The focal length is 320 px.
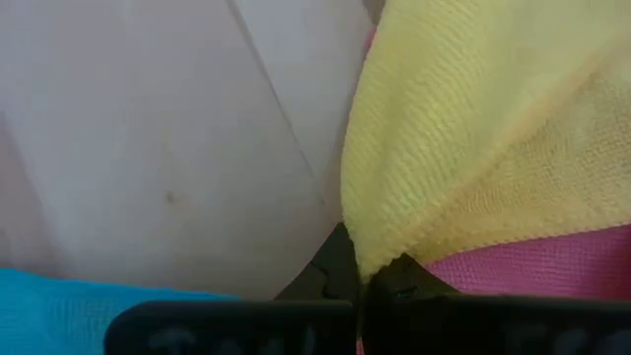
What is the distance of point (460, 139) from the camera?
0.320 ft

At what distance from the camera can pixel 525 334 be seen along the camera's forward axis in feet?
0.12

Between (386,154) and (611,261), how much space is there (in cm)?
8.6

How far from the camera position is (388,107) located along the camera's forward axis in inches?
4.04

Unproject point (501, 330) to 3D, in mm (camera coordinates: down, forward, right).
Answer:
(17, 36, 21)

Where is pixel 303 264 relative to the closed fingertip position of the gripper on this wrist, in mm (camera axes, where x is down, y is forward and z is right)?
(11, 2, -15)

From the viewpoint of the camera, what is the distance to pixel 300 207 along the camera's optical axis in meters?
0.11

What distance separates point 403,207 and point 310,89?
5.5cm

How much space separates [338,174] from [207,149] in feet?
0.16

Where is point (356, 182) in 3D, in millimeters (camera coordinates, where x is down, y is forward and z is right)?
(1, 100, 12)

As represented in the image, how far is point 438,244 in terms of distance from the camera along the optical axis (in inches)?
3.99

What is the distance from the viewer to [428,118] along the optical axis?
0.10 m

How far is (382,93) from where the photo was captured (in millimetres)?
105

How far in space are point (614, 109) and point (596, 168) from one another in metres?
0.02

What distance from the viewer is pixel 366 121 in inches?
4.13

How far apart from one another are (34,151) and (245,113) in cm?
7.7

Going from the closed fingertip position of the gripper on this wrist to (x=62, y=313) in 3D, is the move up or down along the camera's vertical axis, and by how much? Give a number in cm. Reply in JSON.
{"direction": "down", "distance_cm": 2.4}

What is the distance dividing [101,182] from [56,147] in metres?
0.02

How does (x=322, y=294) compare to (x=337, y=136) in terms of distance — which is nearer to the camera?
(x=322, y=294)

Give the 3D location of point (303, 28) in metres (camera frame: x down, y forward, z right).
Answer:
(-0.055, 0.117, -0.005)

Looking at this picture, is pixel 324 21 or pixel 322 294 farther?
pixel 324 21

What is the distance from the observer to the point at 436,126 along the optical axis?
0.317 feet

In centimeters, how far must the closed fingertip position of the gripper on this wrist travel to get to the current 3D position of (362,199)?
1.8

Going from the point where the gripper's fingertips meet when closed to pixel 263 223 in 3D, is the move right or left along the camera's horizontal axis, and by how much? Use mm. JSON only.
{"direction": "left", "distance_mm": 29}
